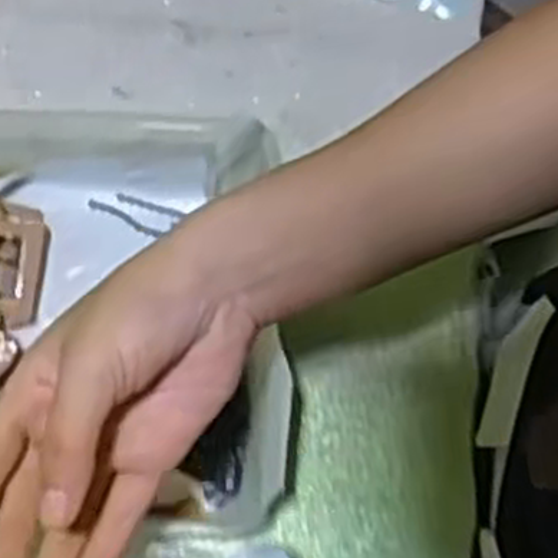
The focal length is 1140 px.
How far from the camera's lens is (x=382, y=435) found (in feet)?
1.951

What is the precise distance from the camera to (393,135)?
0.429 m

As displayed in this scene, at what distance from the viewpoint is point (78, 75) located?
0.625 metres

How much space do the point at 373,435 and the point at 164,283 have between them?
8.59 inches

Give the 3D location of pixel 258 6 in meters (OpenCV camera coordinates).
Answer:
(-0.011, -0.155, 0.641)

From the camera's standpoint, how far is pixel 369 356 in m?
0.597

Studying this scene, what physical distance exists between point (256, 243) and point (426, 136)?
75 mm

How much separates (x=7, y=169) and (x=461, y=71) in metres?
0.268

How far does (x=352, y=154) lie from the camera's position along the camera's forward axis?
16.86 inches

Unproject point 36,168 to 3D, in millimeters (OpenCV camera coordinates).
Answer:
(-129, -58, 599)

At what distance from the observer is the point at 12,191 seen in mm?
599

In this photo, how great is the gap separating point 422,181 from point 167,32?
263 millimetres

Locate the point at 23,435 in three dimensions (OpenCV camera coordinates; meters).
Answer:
(-0.092, 0.056, 0.416)

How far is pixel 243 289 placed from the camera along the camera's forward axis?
1.366ft

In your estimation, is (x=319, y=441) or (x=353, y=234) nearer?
(x=353, y=234)

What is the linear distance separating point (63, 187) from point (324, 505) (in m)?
0.211

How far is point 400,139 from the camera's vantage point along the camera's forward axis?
42.8 centimetres

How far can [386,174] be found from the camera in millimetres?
424

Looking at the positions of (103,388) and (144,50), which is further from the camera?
(144,50)

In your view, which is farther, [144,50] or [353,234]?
[144,50]

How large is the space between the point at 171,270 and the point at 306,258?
4.9 centimetres
